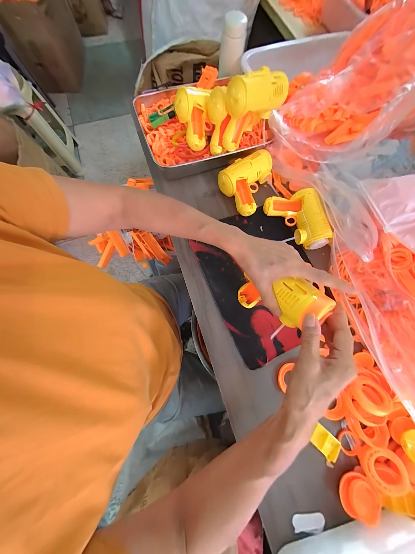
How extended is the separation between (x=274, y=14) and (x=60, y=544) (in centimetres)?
144.0

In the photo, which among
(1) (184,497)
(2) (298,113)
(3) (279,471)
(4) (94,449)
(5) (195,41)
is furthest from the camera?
(5) (195,41)

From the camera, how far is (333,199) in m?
0.379

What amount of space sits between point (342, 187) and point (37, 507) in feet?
1.919

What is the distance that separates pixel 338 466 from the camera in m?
0.312

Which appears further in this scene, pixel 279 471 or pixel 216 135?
pixel 216 135

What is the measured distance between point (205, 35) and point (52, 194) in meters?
1.018

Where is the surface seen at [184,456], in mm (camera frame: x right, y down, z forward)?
(-53, 412, 418)

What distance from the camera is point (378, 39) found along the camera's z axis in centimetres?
33.7

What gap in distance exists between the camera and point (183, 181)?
1.537ft

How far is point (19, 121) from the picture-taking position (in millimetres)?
1052

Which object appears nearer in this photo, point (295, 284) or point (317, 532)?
point (295, 284)

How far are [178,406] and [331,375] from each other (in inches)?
15.39

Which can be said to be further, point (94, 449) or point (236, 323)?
point (236, 323)

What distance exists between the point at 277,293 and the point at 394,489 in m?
0.347

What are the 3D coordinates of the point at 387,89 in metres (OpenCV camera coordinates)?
(0.358, -0.372, 0.360)

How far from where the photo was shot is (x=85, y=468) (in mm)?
160

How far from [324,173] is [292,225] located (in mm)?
113

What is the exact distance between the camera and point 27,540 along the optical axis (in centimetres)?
12.0

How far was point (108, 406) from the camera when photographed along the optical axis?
185 mm

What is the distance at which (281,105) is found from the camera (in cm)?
38.8

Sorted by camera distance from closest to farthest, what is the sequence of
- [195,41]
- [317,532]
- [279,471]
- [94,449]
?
[94,449] < [279,471] < [317,532] < [195,41]

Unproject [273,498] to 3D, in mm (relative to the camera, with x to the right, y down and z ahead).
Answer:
(113, 375, 308)
